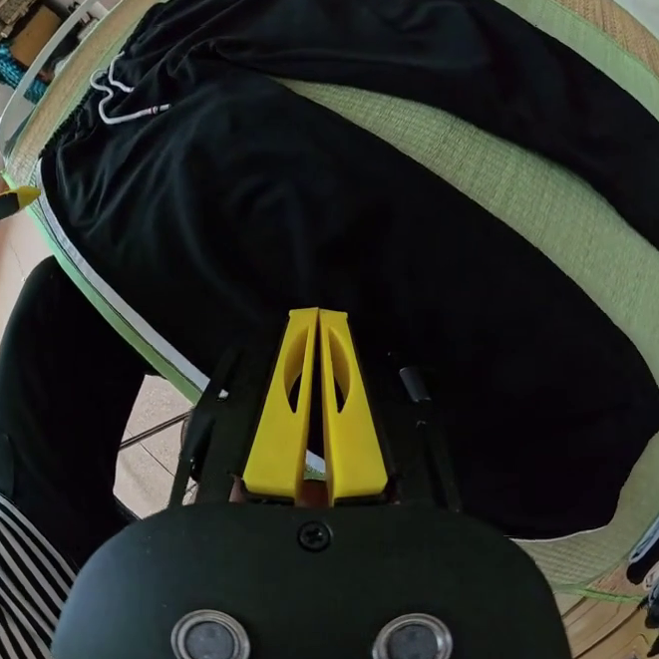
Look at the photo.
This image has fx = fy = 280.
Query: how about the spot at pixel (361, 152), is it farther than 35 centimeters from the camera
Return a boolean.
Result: false
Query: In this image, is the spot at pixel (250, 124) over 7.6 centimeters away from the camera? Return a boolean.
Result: true
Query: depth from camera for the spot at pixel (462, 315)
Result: about 15.6 centimeters
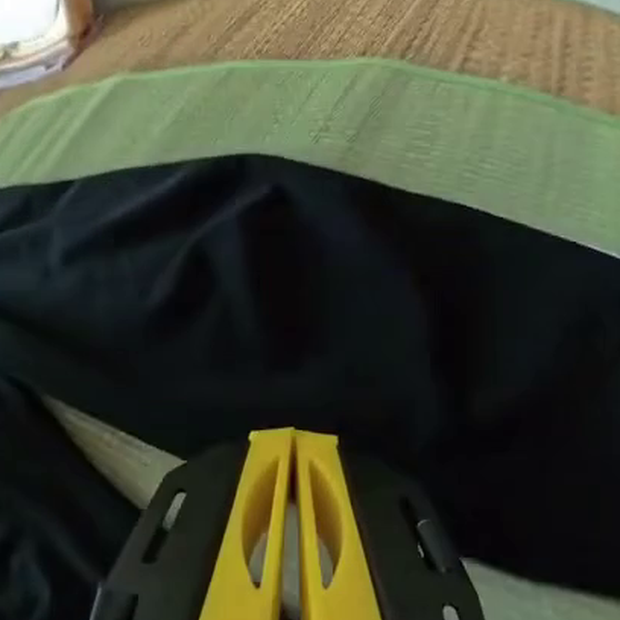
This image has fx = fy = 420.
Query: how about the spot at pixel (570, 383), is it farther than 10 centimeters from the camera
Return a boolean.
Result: true
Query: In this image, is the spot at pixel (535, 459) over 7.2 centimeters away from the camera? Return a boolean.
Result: true
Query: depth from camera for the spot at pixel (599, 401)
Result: about 17.4 centimeters
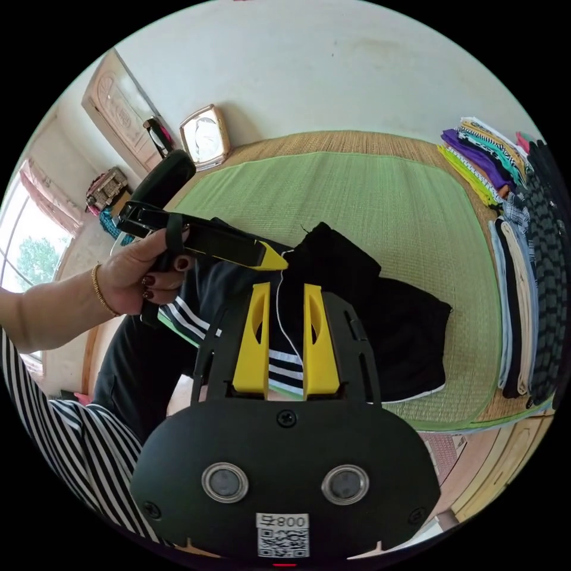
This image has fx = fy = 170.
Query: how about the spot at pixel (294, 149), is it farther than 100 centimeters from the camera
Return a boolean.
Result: false
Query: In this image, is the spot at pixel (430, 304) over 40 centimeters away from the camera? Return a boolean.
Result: false
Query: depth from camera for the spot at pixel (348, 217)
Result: about 28.4 centimeters
